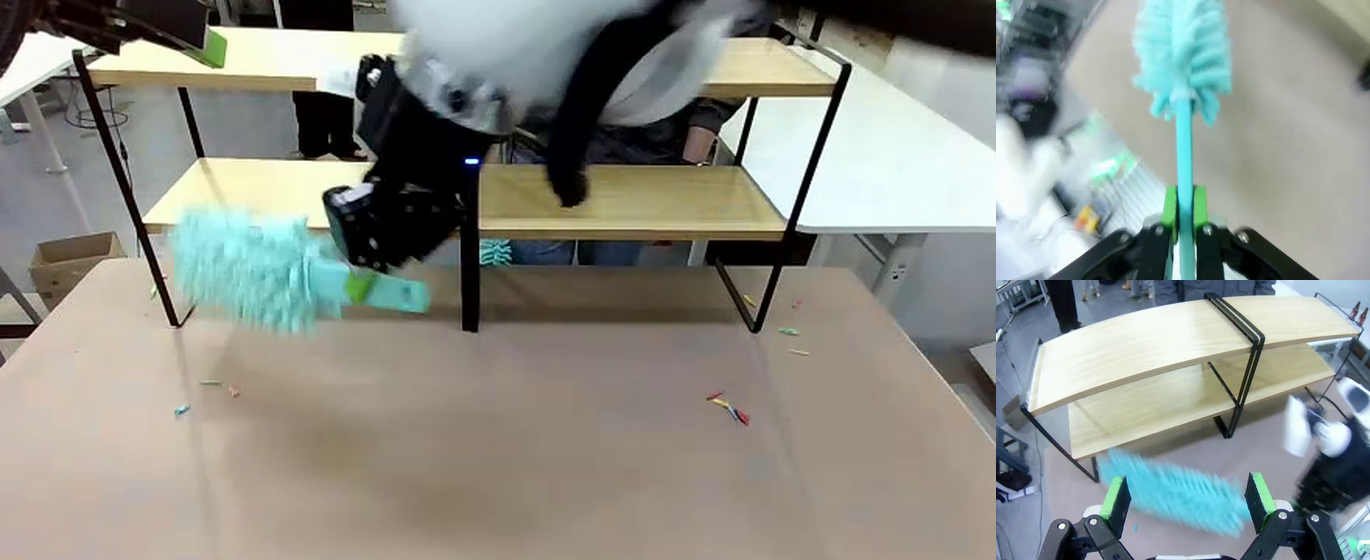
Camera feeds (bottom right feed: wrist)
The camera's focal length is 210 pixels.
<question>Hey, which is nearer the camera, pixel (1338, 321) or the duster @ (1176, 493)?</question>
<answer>The duster @ (1176, 493).</answer>
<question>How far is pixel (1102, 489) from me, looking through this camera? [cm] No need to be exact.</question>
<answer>55cm.</answer>
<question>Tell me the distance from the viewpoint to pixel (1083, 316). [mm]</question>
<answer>2241mm.</answer>
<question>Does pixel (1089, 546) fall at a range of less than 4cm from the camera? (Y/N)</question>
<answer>N.</answer>
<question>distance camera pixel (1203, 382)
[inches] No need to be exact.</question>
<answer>21in.</answer>
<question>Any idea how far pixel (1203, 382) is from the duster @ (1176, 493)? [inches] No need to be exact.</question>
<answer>12in.</answer>
